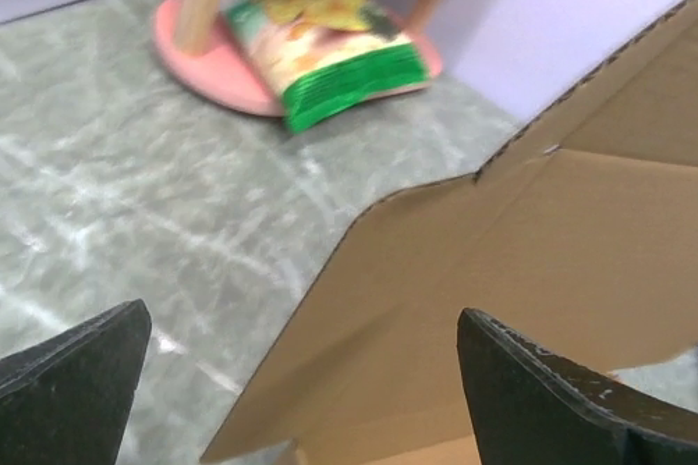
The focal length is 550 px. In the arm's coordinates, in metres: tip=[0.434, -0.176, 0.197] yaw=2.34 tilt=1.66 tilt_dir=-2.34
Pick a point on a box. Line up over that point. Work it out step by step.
Box: pixel (606, 237)
Where the gripper would land: (241, 415)
Gap right in the picture ≈ 0.107 m
Gap up in the picture ≈ 0.050 m
Picture right, in the arm's axes = (cos(yaw), sin(yaw)) = (cos(2.34), sin(2.34)) = (-0.696, 0.718)
Picture up, in the arm's axes = (-sin(yaw), cos(yaw)) = (-0.718, -0.696)
Move = gap right × picture right + gap up × picture up = 0.107 × (-0.696, 0.718) + 0.050 × (-0.718, -0.696) = (-0.110, 0.042) m
Goal = tip + move = (0.434, -0.176) + (-0.110, 0.042) = (0.324, -0.134) m
Distance to move = √((-0.110)² + 0.042²) = 0.118 m
Lined up to begin with (within 0.02 m)? 0.118 ≥ 0.02, so no
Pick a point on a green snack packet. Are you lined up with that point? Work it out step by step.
Green snack packet: pixel (318, 41)
Where the gripper would land: (241, 415)
Gap right in the picture ≈ 0.031 m
Gap up in the picture ≈ 0.367 m
Picture right, in the arm's axes = (cos(yaw), sin(yaw)) = (cos(2.34), sin(2.34)) = (-0.696, 0.718)
Picture up, in the arm's axes = (-sin(yaw), cos(yaw)) = (-0.718, -0.696)
Move = gap right × picture right + gap up × picture up = 0.031 × (-0.696, 0.718) + 0.367 × (-0.718, -0.696) = (-0.285, -0.233) m
Goal = tip + move = (0.434, -0.176) + (-0.285, -0.233) = (0.149, -0.409) m
Distance to move = √((-0.285)² + (-0.233)²) = 0.368 m
Lined up (within 0.02 m)? 0.368 ≥ 0.02, so no
